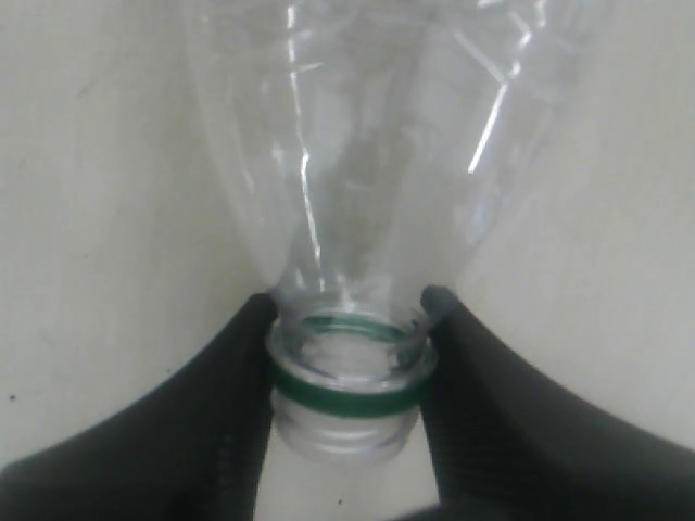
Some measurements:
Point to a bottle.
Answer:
(358, 162)
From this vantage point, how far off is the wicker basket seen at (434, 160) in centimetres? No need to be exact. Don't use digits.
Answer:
Can't see any wicker basket.
